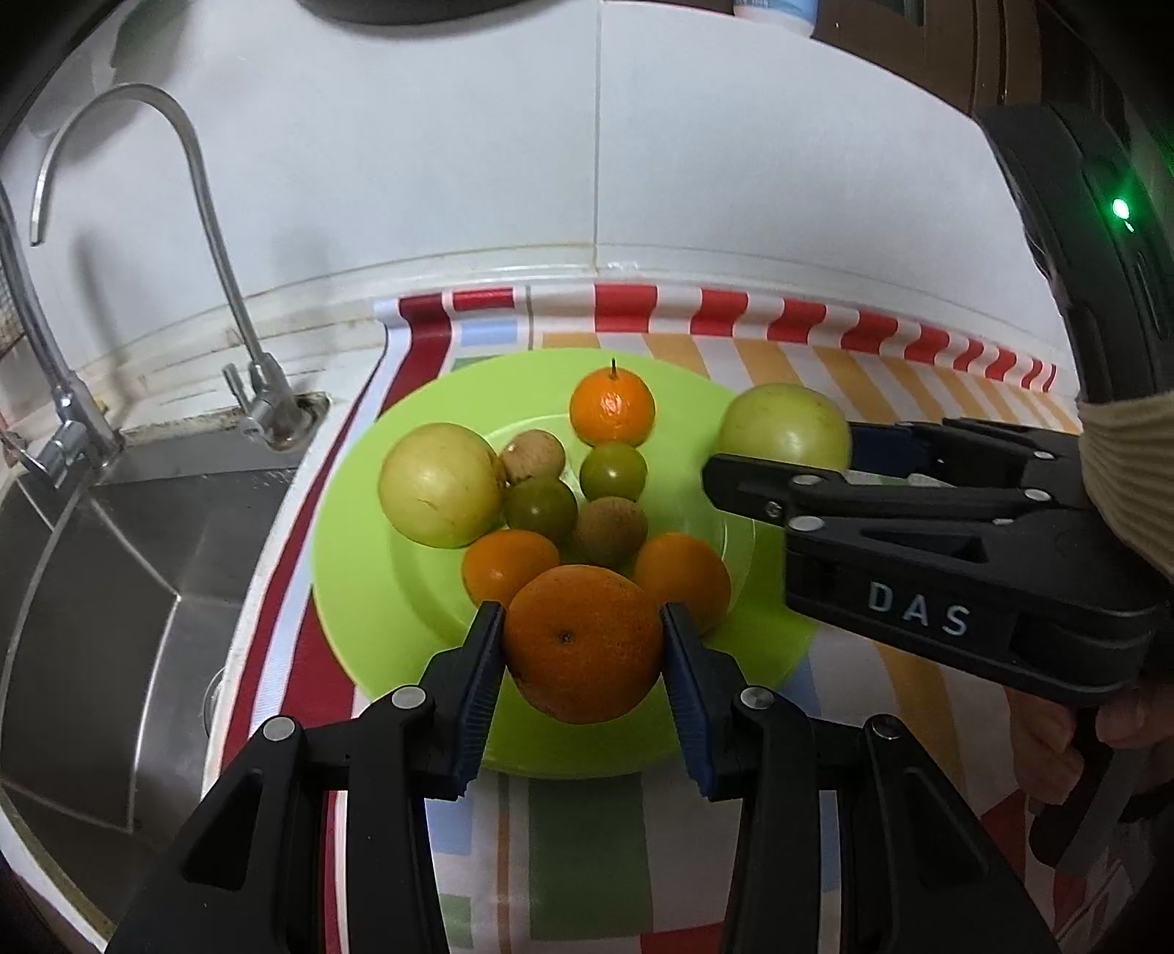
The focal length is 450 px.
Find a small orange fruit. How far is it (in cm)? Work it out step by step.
Position in the image: (613, 405)
Opposite edges: (569, 403), (654, 403)
Size in pixels = 654 - 569 = 85 px
Physical size: about 4.0 cm
Distance from the camera = focal length * physical size / size in pixels = 450 * 4.0 / 85 = 21.2 cm
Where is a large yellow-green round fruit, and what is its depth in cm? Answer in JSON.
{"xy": [442, 481], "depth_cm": 15.5}
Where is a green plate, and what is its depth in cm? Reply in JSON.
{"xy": [393, 604], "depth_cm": 15.5}
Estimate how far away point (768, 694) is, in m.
0.07
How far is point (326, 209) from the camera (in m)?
0.23
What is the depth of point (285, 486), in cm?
23.7
